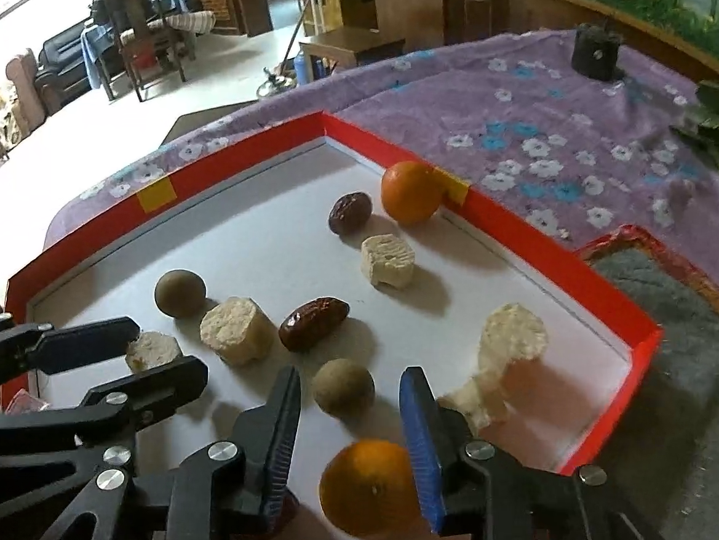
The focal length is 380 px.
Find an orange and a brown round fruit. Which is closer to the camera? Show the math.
Orange: pixel (371, 486), depth: about 9.7 cm
Brown round fruit: pixel (344, 391), depth: about 12.5 cm
Compare the depths: 9.7 < 12.5
Answer: orange
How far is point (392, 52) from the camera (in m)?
1.204
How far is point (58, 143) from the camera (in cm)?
223.8
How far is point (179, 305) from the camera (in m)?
0.166
